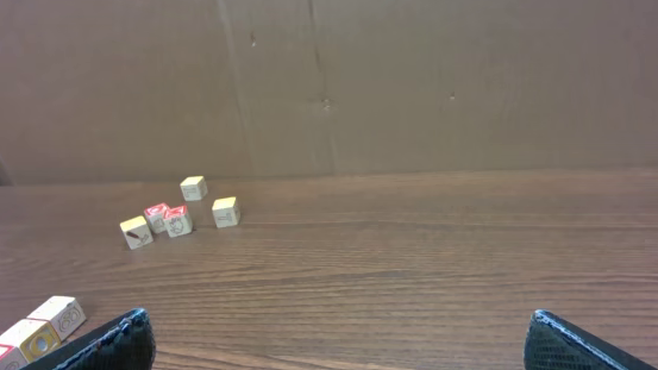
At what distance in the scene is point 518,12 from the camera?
1.618 feet

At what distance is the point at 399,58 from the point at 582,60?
24.0cm

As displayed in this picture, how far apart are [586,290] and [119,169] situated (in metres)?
0.812

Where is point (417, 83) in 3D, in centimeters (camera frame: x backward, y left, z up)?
(-56.5, -13.0, 14.8)

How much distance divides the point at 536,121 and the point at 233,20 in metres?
0.472

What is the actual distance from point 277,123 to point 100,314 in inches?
14.72

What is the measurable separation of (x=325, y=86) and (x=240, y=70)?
0.141 meters

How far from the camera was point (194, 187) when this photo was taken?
2.059ft

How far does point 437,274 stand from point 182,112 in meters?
0.524

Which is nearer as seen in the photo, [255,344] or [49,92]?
[255,344]

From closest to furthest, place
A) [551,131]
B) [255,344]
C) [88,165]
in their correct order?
[255,344] < [551,131] < [88,165]

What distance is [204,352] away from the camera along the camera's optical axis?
1.110 ft

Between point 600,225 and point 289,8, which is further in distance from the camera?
point 289,8

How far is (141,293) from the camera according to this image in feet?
1.410

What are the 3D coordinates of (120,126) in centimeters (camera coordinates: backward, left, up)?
(-74.3, 39.7, 11.1)

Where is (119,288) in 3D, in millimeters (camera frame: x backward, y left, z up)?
(-443, 239, -119)

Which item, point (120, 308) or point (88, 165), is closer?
point (120, 308)

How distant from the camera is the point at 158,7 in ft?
2.018

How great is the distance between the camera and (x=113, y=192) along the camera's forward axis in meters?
0.734

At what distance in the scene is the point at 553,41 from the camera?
49.7cm

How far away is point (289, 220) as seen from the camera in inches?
21.02

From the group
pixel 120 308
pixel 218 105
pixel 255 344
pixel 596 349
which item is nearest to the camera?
pixel 596 349

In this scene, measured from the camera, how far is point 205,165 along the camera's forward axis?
28.62 inches
